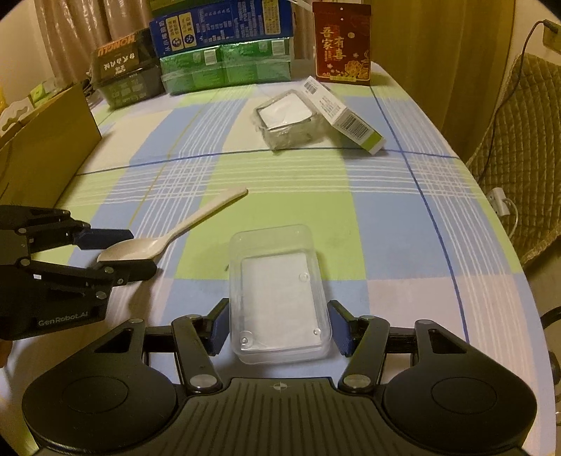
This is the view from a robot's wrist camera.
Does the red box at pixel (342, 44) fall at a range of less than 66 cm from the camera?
yes
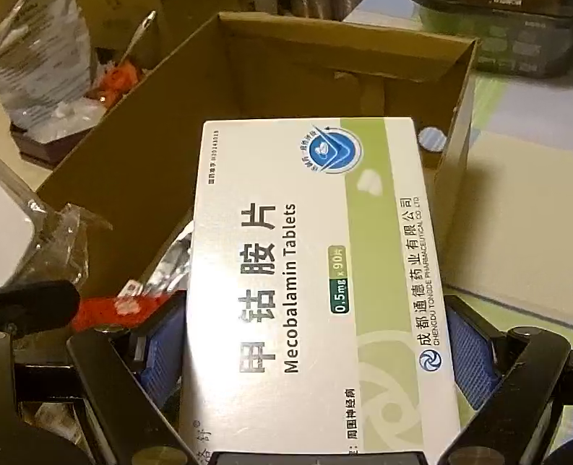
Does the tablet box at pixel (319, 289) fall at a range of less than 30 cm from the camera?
yes
